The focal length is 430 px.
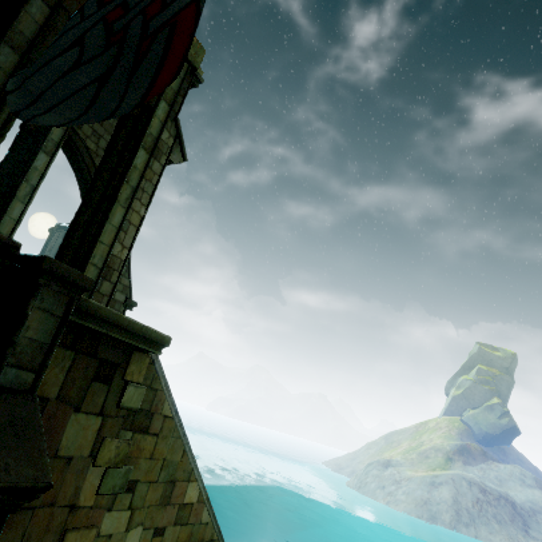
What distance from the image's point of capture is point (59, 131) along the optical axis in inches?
470

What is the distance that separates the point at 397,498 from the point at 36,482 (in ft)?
152

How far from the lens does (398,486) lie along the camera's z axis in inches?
1794

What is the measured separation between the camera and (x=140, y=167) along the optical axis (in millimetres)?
9695

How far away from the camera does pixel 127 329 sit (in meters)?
6.46

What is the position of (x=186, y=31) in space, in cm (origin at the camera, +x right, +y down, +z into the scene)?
(-77, -218, 365)

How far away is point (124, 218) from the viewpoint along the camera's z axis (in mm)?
9392

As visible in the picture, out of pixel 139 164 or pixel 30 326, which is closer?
pixel 30 326

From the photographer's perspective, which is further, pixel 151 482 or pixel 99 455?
pixel 151 482

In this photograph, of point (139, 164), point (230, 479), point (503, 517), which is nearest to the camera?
point (139, 164)

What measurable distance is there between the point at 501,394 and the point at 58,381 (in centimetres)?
7866

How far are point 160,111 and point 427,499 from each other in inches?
1748

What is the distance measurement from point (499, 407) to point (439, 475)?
1132 inches

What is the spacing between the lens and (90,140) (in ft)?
42.5

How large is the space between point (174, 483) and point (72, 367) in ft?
12.1

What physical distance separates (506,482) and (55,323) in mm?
54432

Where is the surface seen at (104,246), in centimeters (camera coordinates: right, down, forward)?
(-360, -58, 902)

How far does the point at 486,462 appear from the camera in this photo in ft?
165

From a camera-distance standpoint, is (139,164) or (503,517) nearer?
(139,164)

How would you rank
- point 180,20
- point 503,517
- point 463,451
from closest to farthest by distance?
1. point 180,20
2. point 503,517
3. point 463,451

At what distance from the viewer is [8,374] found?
469 cm

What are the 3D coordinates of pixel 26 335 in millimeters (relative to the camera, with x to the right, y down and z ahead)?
(-2795, 708, 4814)

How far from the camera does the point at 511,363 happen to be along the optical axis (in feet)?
243
